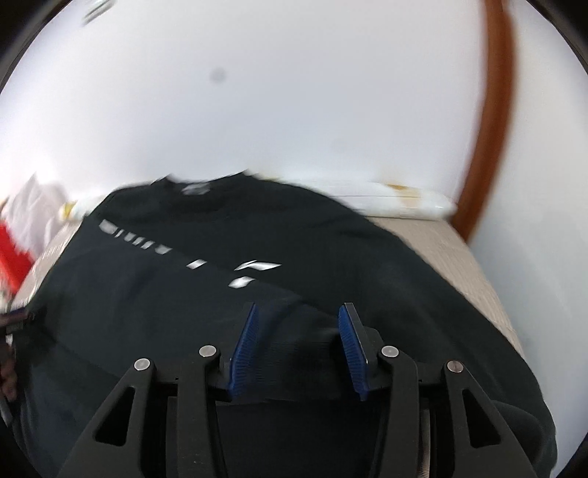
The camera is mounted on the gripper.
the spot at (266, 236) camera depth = 279 mm.
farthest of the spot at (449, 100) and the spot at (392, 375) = The spot at (449, 100).
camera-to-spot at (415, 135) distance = 315 mm.
